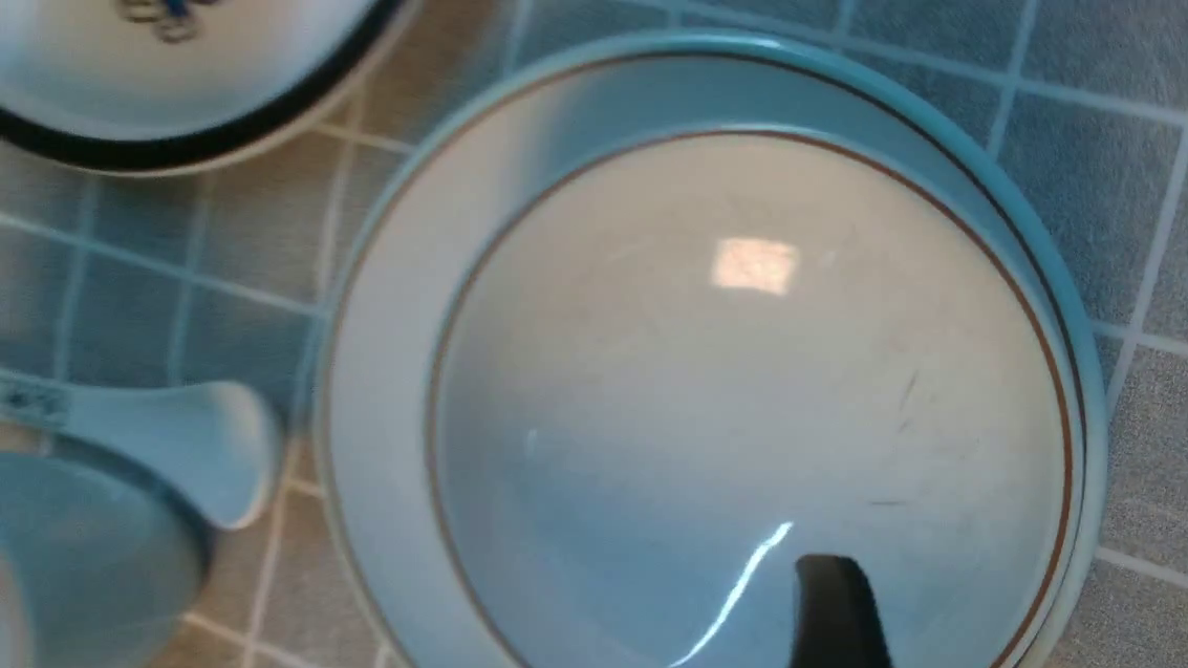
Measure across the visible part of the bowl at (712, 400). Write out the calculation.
Real size ~ 17.7 cm
Edges: (323, 392), (1102, 392)
Size in the image = 1102 - 323 = 779 px
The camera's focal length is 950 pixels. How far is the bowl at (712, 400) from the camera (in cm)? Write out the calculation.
Depth = focal length * real size / size in the image = 950 * 17.7 / 779 = 21.6 cm
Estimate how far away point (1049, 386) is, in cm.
17.1
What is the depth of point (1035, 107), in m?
0.21
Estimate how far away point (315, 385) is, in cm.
23.2
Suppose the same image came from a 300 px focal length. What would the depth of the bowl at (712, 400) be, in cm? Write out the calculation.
Depth = focal length * real size / size in the image = 300 * 17.7 / 779 = 6.8 cm
